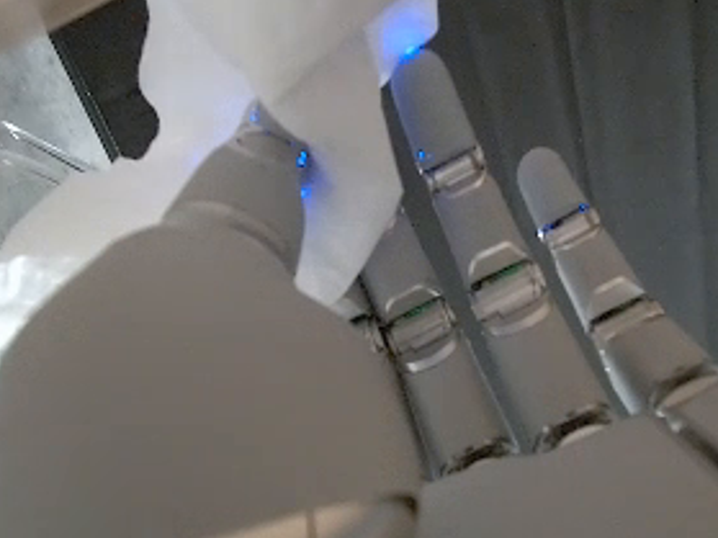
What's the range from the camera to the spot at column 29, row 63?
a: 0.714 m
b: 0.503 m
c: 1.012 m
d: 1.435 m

c

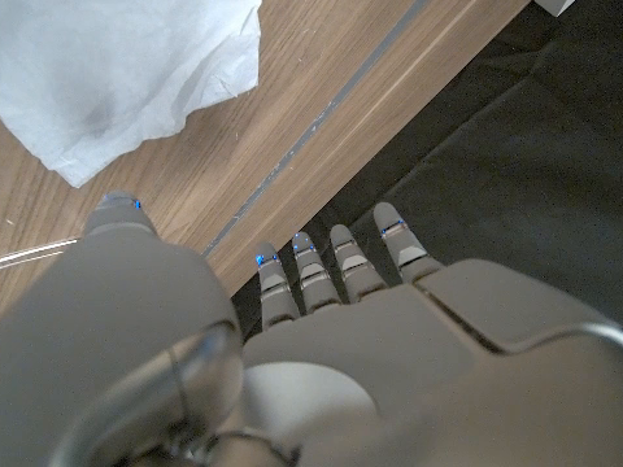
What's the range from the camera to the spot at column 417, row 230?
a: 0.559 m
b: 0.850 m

a

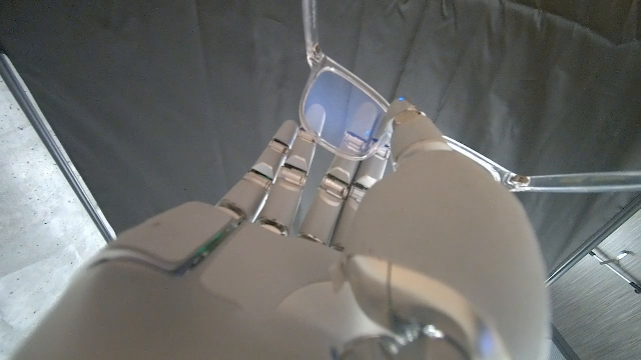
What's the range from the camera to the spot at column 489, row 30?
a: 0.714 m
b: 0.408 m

b

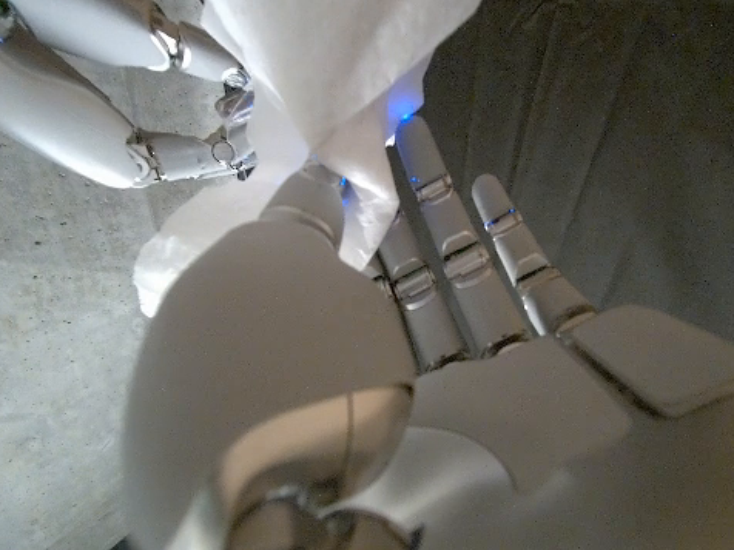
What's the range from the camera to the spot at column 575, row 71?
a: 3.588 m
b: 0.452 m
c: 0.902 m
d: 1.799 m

b

